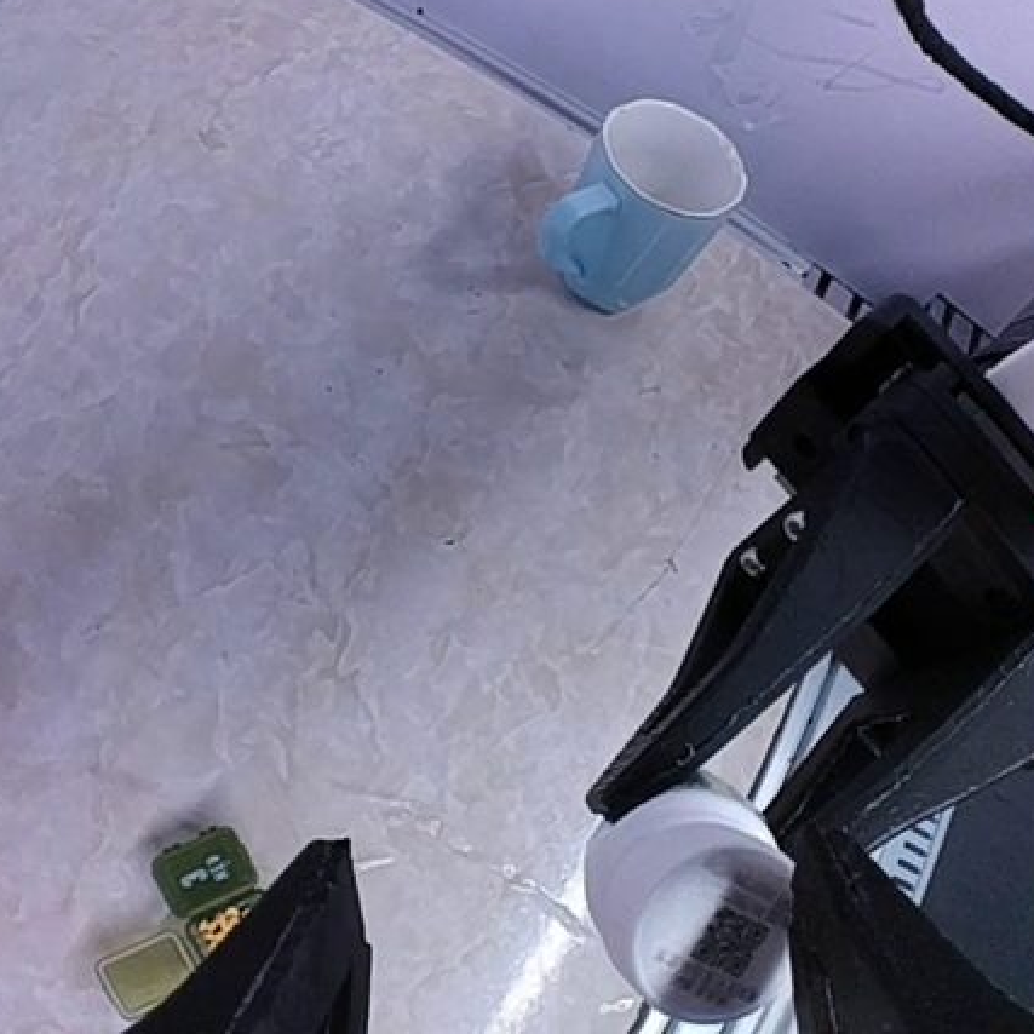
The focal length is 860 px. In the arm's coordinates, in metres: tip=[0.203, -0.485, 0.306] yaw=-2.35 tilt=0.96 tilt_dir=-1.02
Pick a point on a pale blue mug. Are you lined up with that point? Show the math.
Pale blue mug: pixel (691, 173)
Spot straight below the gripper: (362, 854)
Offset right in the picture ≈ 0.141 m
Offset up in the picture ≈ 0.343 m
Picture right, in the arm's axes = (cos(yaw), sin(yaw)) = (cos(-2.35), sin(-2.35)) = (-0.703, -0.711)
Picture up, in the arm's axes = (-sin(yaw), cos(yaw)) = (0.711, -0.703)
Move = offset right · picture right + offset up · picture up = 0.141 · (-0.703, -0.711) + 0.343 · (0.711, -0.703) = (0.145, -0.341) m
New position = tip + move = (0.203, -0.485) + (0.145, -0.341) = (0.348, -0.826) m
Distance to move = √(0.145² + (-0.341)²) = 0.371 m
Lined up (within 0.02 m)? 0.371 ≥ 0.02, so no
